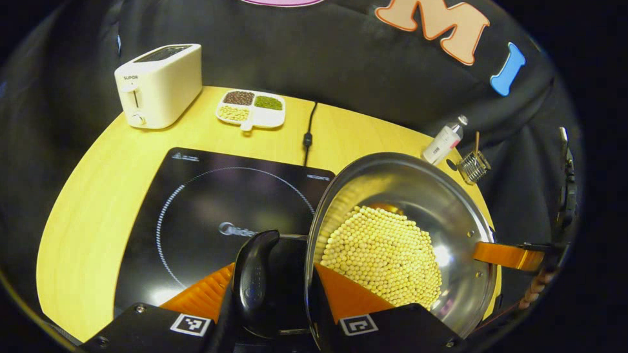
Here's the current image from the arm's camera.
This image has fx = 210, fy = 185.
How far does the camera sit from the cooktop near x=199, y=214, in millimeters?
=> 213 mm
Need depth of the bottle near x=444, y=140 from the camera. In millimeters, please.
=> 469 mm
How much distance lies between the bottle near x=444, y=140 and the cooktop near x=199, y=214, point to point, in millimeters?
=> 577 mm
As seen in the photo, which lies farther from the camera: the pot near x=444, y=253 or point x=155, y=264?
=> the pot near x=444, y=253
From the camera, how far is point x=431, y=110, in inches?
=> 23.2 in
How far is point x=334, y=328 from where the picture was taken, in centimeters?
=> 6.4 cm
